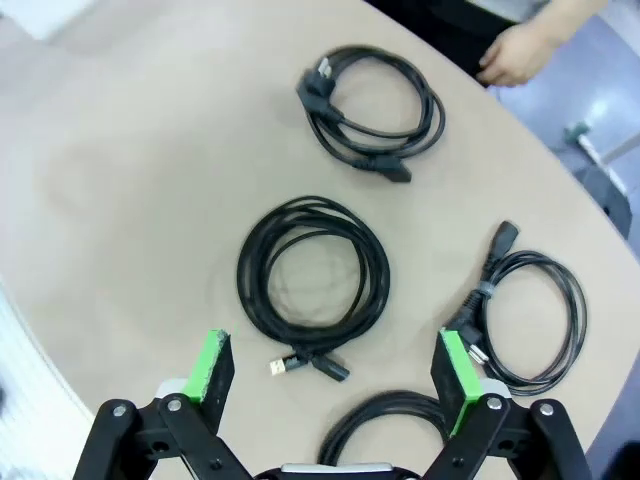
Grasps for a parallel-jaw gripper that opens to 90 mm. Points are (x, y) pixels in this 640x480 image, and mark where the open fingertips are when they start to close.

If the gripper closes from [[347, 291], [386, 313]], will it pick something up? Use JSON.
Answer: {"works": true}

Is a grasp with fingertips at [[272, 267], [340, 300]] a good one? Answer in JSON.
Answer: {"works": false, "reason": "too_narrow"}

